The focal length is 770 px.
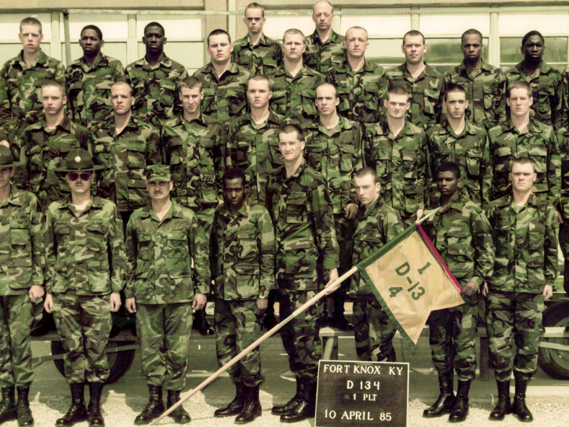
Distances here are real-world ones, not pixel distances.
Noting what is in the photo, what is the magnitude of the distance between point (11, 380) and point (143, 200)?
6.92ft

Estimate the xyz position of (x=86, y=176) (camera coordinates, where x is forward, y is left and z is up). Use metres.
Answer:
(6.72, 1.72, 0.32)

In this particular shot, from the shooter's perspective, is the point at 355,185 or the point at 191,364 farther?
the point at 191,364

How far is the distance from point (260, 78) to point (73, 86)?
8.13 ft

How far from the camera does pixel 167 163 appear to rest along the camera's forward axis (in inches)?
303

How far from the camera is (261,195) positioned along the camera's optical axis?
739cm

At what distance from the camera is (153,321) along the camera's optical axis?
666 centimetres

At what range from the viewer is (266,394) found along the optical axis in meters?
7.53

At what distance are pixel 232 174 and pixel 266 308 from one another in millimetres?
1413

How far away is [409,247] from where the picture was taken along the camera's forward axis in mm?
6547

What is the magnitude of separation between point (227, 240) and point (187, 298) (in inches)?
23.8

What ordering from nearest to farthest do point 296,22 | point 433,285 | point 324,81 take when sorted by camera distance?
1. point 433,285
2. point 324,81
3. point 296,22

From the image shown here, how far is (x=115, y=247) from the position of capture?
22.0ft

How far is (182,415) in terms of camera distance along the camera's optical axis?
671 centimetres

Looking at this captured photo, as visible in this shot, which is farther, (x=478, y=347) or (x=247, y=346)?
(x=478, y=347)

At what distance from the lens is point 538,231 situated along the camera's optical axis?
21.9 ft

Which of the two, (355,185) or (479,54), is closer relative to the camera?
(355,185)

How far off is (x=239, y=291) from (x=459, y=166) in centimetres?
245

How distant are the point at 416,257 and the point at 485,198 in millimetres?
1248

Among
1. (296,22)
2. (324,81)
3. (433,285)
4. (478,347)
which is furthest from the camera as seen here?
(296,22)

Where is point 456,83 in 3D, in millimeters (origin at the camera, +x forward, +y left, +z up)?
(8123, -1813, 1375)

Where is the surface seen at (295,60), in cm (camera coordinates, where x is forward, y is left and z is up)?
(817, -11, 162)

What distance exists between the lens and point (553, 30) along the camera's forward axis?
1367cm
